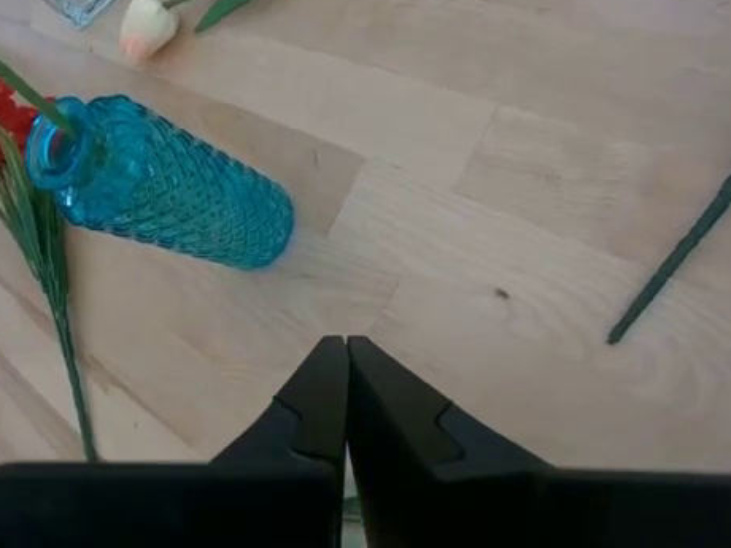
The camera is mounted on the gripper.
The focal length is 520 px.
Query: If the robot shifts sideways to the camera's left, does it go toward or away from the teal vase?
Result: Toward.
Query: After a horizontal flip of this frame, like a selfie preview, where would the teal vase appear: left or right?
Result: Right.
